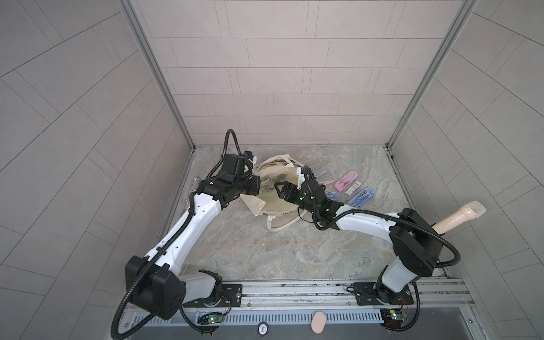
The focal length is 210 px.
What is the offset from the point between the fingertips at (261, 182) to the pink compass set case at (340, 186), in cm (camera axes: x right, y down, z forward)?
36.6, 4.1, 23.2
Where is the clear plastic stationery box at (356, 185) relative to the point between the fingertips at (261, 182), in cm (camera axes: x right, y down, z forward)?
43.6, 3.5, 22.2
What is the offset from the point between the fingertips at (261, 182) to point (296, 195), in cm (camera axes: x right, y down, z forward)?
13.0, 3.8, -6.0
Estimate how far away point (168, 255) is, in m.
0.408
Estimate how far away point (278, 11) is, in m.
0.746
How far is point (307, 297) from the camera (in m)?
0.740
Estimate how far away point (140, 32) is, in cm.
77.6
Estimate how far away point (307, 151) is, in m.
1.184
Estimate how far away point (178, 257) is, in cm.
42.7
